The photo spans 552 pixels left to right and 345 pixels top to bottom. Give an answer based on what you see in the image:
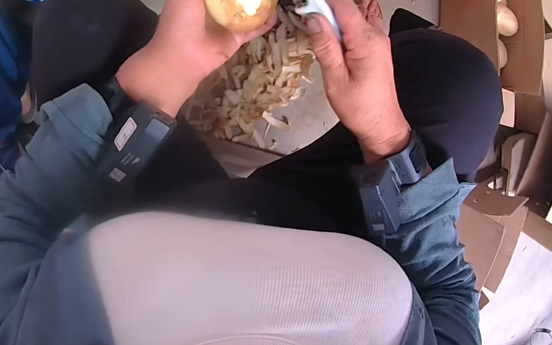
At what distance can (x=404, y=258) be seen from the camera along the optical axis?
11.49 inches

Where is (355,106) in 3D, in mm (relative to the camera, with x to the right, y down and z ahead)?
(65, -51, 249)

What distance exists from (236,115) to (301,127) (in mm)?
154

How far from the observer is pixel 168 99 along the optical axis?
255 mm

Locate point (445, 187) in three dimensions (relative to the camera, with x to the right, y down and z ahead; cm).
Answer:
(16.4, 1.6, 27.6)

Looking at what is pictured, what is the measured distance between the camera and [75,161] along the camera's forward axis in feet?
0.726

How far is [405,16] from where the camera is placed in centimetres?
68.2

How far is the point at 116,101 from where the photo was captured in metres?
0.229

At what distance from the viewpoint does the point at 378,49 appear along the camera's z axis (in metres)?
0.229

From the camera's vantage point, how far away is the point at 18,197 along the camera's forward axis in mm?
215

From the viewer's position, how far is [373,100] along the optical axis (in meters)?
0.245

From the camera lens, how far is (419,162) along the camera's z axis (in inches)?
10.46

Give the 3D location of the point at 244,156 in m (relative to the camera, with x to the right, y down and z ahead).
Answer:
(-0.069, -0.036, 0.699)
